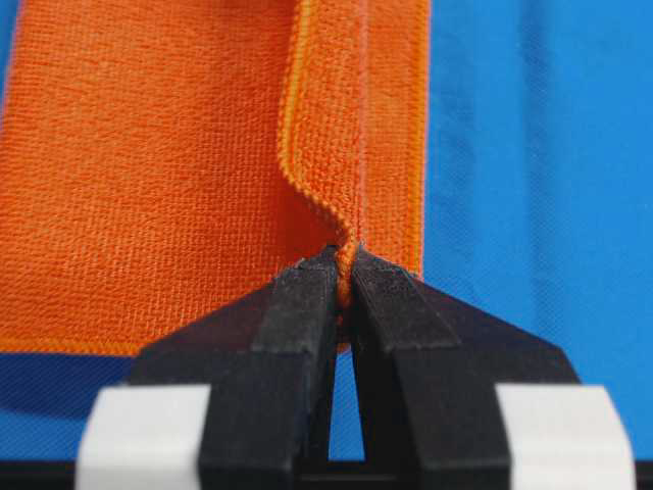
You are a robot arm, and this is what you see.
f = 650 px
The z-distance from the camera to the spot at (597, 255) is 218 millimetres.
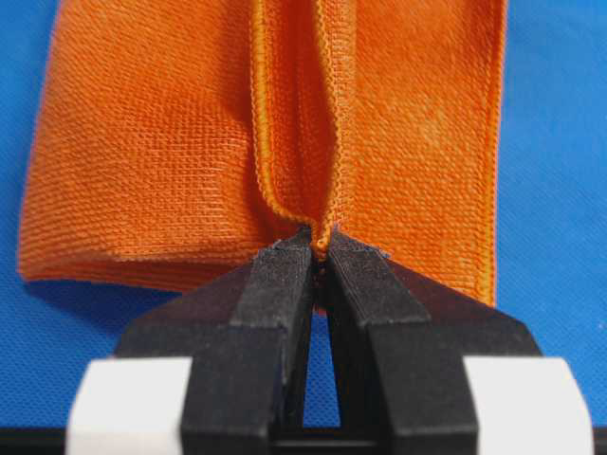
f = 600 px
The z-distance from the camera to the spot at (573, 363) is 181 millimetres.
